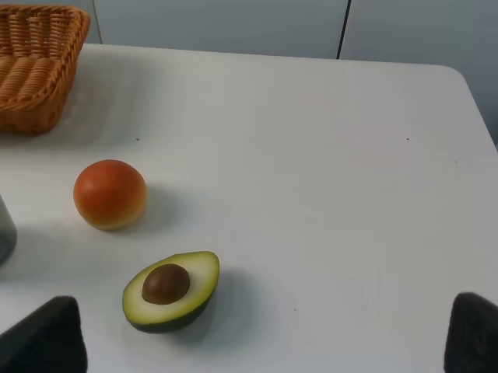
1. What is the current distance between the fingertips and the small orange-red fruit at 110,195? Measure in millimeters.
~322 millimeters.
